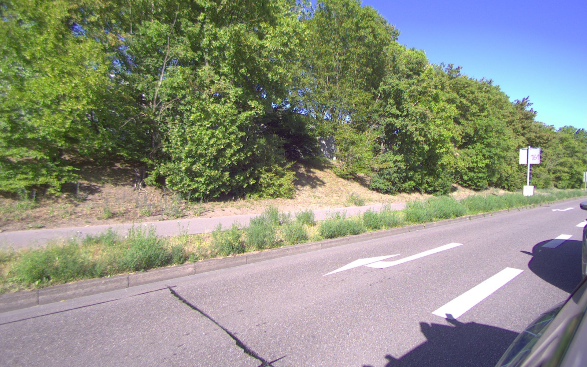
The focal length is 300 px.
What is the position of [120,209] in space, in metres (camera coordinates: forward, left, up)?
(8.64, 4.80, -0.81)

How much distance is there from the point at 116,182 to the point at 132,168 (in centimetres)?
131

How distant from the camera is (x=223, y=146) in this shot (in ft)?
34.6

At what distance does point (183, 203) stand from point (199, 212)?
911mm

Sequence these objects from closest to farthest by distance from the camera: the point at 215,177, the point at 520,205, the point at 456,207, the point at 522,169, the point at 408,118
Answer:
the point at 215,177
the point at 456,207
the point at 408,118
the point at 520,205
the point at 522,169

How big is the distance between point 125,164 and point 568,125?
90.4 meters

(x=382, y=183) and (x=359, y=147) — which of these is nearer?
(x=382, y=183)

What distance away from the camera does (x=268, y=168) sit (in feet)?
42.2

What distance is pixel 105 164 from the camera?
435 inches

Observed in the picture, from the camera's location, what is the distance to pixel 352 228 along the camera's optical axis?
7864mm

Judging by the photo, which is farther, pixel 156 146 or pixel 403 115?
pixel 403 115

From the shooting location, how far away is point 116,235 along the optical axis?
19.3 ft

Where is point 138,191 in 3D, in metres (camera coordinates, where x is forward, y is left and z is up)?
(10.06, 5.00, -0.38)

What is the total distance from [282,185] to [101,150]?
689 centimetres

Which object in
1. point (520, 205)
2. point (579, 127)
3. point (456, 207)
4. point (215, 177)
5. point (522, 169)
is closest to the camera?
point (215, 177)

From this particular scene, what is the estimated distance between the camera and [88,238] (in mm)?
5600

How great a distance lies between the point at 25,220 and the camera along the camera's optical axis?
714 centimetres

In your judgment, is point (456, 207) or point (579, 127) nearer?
point (456, 207)

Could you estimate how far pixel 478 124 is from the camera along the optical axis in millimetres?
26333

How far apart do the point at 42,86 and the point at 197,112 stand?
155 inches

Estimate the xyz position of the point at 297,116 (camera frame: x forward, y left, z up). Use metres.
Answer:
(16.17, -0.44, 3.25)

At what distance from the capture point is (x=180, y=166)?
990 cm

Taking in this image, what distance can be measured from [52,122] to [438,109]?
1822 centimetres
